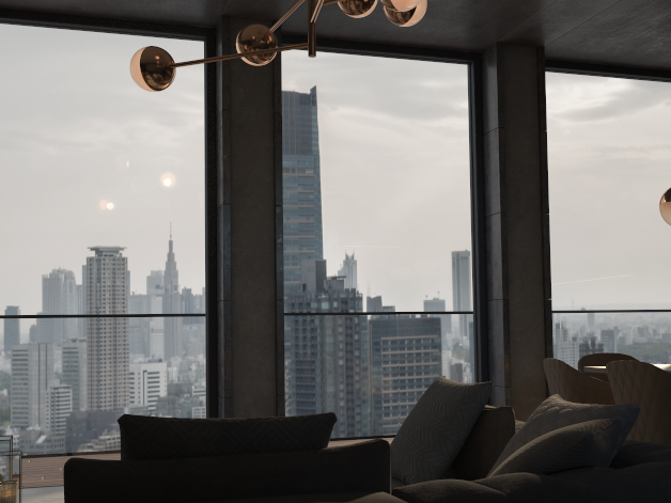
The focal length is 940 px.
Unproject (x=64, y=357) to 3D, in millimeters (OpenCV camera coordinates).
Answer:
(-1654, 651, 5902)

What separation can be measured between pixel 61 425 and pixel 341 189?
2.35m

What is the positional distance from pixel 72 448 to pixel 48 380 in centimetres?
44

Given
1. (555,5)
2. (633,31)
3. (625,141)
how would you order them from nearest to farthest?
(555,5), (633,31), (625,141)

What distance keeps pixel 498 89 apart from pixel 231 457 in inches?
189

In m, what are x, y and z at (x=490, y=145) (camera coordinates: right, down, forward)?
(1.10, -0.75, 6.64)

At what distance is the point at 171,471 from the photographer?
2198mm

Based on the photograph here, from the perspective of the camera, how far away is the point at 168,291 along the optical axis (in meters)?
6.11

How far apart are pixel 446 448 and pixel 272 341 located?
2.60 meters

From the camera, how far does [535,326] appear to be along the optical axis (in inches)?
256

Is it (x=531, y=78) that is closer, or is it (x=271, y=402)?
(x=271, y=402)

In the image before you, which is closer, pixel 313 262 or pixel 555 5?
pixel 555 5

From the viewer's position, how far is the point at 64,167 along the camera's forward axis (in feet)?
19.7

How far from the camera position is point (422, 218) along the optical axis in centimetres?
663

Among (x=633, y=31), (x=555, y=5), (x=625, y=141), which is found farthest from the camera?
(x=625, y=141)

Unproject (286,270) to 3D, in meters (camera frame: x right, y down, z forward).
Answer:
(-0.32, 0.13, 6.33)

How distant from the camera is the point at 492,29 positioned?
6320 mm

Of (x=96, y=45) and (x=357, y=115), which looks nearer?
(x=96, y=45)

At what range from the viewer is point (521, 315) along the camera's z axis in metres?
6.48

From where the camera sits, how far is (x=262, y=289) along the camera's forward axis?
6001 mm

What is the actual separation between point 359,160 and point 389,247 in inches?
24.9

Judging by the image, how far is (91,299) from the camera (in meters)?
5.98

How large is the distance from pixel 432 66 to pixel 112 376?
3.06m
